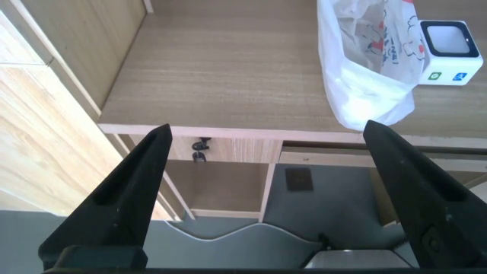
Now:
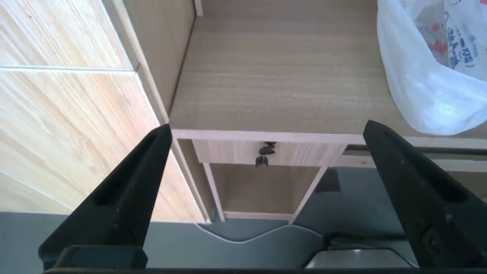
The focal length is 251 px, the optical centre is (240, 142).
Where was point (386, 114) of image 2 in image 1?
[317, 110]
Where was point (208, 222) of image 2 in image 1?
[178, 220]
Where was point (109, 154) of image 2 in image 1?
[52, 149]
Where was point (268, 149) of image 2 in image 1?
[201, 144]
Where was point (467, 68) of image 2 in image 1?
[393, 64]
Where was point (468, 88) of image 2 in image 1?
[375, 83]
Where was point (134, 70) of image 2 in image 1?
[45, 64]
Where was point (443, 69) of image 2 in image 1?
[354, 66]
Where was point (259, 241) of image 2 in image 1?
[228, 239]
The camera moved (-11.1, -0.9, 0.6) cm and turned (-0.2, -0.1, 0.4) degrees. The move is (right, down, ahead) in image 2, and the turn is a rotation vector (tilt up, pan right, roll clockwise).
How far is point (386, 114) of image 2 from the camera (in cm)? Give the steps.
Same point in image 1: (317, 110)
Lens distortion: small
Without the rotation = (317, 110) rotated by (0.2, 0.1, -0.4) degrees = (317, 109)
Shift in x = 317 - 386 = -69 px
Pixels from centre = 317 - 240 = 77 px
Depth = (focal length * move right - pixels from centre * move ahead) / shift = (251 * (-11.1) - 77 * 0.6) / (-69) = (-2786.1 - 46.2) / (-69) = -2832.3 / (-69) = 41.0 cm
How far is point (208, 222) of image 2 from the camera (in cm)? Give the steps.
Same point in image 1: (178, 220)
Lens distortion: small
Without the rotation = (178, 220) rotated by (0.2, 0.1, -0.4) degrees = (179, 219)
Shift in x = 179 - 208 = -29 px
Pixels from centre = 179 - 240 = -61 px
Depth = (focal length * move right - pixels from centre * move ahead) / shift = (251 * (-11.1) - (-61) * 0.6) / (-29) = (-2786.1 - (-36.6)) / (-29) = -2749.5 / (-29) = 94.8 cm
